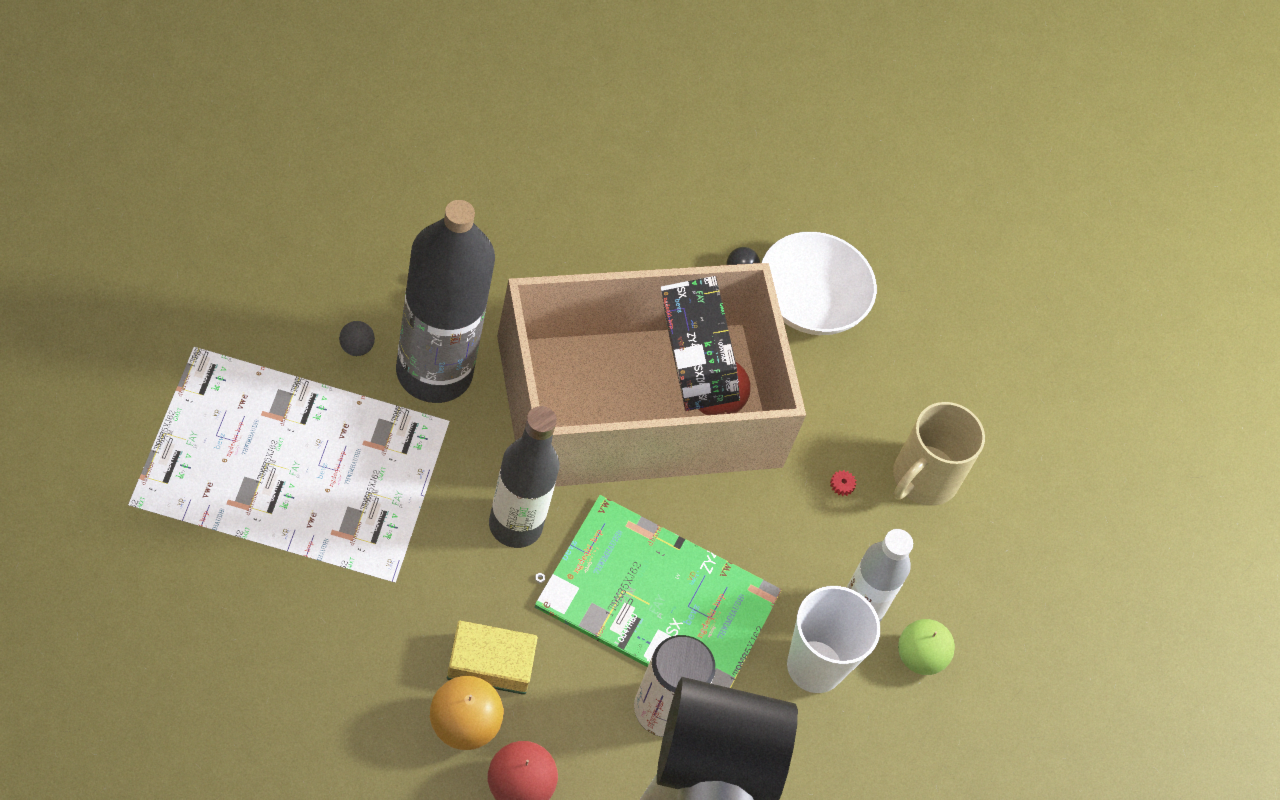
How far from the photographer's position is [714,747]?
1584 millimetres

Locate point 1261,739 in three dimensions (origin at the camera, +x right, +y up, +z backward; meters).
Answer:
(0.685, -0.374, -2.483)

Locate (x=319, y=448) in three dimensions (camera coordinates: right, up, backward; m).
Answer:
(-0.352, -0.053, -2.477)

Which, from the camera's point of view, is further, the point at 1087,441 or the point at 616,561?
the point at 1087,441

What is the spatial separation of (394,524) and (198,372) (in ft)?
0.932

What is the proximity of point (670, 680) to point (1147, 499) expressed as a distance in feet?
2.229

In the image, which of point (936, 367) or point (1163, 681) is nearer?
point (1163, 681)

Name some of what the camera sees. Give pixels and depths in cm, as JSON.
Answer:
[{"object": "bottle", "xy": [526, 482], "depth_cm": 233.2}]

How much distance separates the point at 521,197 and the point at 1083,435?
2.371 feet

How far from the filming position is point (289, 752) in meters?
2.295

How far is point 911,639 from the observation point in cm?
242.1

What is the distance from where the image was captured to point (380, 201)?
8.715 feet

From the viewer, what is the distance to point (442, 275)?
232.4 cm

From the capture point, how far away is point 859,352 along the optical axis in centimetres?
265.7

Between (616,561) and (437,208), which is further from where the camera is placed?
(437,208)

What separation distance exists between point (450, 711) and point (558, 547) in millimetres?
262

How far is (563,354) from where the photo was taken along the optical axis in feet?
8.485

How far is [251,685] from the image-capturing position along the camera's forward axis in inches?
91.53
